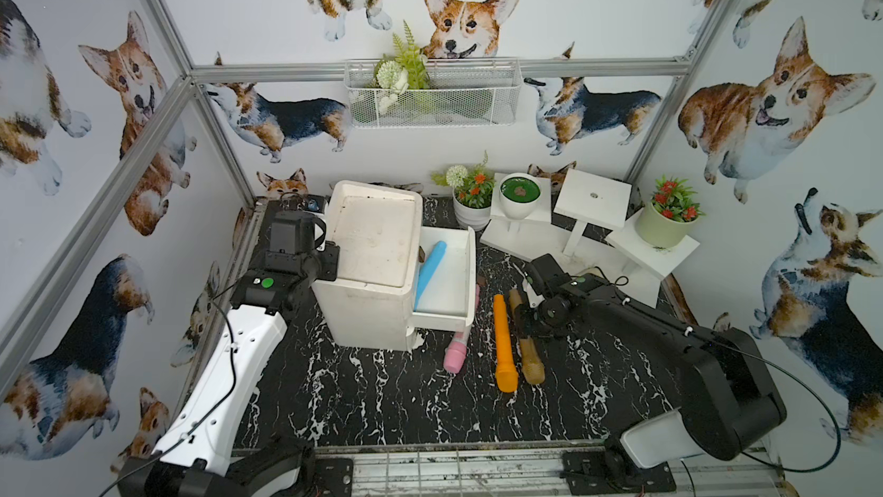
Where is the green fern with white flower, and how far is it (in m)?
(393, 80), 0.835 m
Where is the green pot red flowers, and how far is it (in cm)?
(662, 223), 84.5 cm
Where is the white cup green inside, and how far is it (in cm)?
(519, 193), 92.5 cm
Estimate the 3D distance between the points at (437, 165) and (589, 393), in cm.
69.8
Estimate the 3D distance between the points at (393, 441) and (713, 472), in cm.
62.9
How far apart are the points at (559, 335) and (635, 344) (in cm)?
25.5
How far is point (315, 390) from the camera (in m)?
0.868
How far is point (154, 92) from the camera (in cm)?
83.2
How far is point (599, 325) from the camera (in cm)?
60.9
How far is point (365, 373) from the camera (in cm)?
88.7
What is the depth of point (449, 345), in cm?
90.3
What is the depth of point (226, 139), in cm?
108.3
